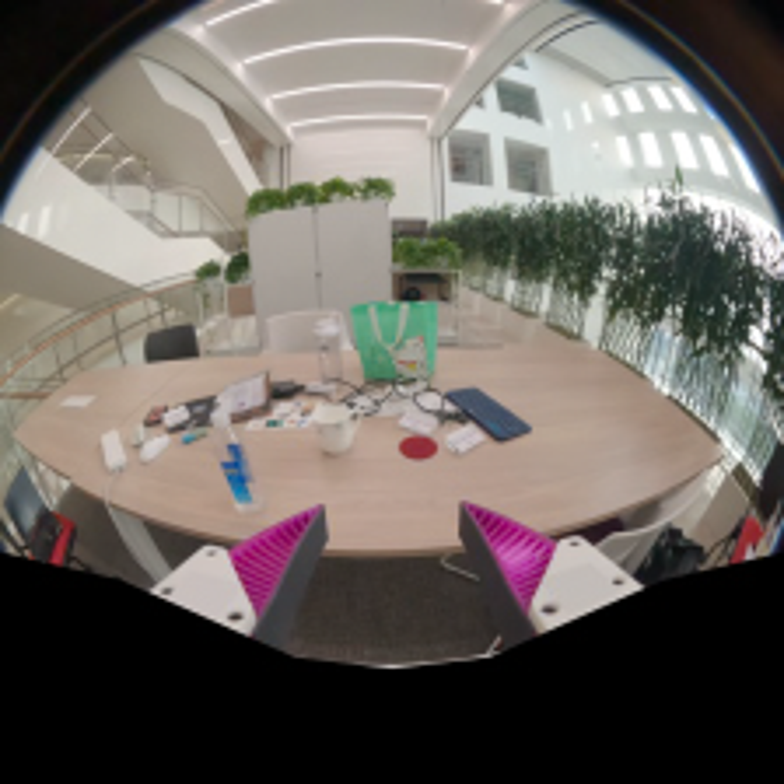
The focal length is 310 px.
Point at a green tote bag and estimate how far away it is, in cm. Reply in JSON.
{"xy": [383, 341], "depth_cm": 98.8}
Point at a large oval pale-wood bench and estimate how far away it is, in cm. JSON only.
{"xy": [526, 474], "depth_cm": 61.0}
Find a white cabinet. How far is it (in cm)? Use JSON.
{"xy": [320, 253], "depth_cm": 294.8}
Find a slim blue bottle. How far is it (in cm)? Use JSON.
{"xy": [239, 474], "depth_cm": 47.9}
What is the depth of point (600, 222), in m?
2.000
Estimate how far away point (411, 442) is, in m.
0.734
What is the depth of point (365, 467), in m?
0.653
